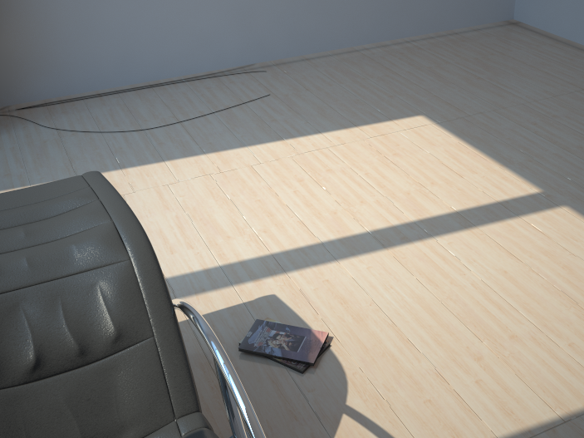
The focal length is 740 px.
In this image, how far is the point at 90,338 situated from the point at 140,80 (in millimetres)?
3631

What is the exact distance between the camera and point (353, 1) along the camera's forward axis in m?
5.89

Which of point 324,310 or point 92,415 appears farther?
point 324,310

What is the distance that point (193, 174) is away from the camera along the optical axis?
14.0ft

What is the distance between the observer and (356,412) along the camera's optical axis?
261 cm

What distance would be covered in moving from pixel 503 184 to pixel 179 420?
8.21 feet

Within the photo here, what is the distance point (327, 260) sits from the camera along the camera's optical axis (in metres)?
3.44

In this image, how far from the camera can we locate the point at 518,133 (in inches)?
180

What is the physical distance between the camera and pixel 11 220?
8.28 feet

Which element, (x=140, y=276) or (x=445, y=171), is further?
(x=445, y=171)

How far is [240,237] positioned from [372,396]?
4.10ft

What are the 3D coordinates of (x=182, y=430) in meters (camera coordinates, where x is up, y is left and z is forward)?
(-0.59, 0.30, 2.10)

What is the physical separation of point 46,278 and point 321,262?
4.79ft

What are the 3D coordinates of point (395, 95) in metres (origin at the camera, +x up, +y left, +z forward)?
(0.89, -0.74, 5.21)

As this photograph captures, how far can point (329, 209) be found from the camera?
3.86 meters

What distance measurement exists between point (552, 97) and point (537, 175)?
1.24 meters

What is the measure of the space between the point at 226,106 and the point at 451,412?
3121mm

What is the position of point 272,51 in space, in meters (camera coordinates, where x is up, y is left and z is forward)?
(1.32, 0.16, 5.81)

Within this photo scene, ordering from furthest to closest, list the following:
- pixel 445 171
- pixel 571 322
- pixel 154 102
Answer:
1. pixel 154 102
2. pixel 445 171
3. pixel 571 322

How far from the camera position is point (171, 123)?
4.93 m

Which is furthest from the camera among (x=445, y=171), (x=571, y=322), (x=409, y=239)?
(x=445, y=171)

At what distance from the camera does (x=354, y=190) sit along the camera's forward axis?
4.01 m

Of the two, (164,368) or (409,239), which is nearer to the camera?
(164,368)
